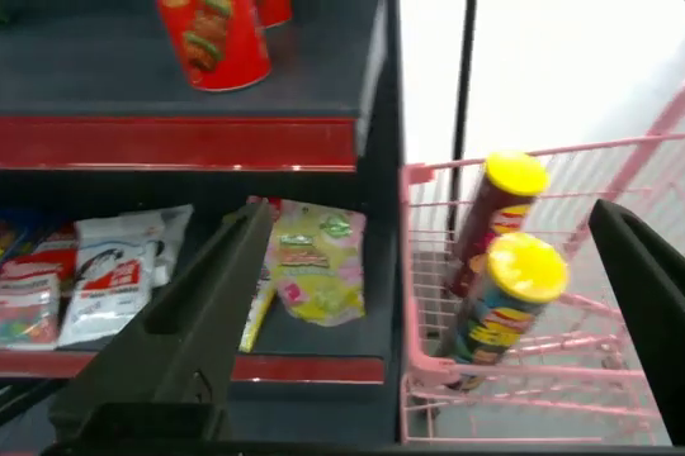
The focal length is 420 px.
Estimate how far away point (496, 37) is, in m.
2.500
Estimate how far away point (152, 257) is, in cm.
70.8
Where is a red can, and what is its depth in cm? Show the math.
Location: (213, 25)
Edges: (177, 50), (258, 27)
Span in pixels = √((258 - 177)² + (50 - 27)²) = 84 px
Actual span ≈ 6.2 cm
Depth = focal length × actual span / span in pixels = 420 × 6.2 / 84 = 31.0 cm
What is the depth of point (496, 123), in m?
2.052
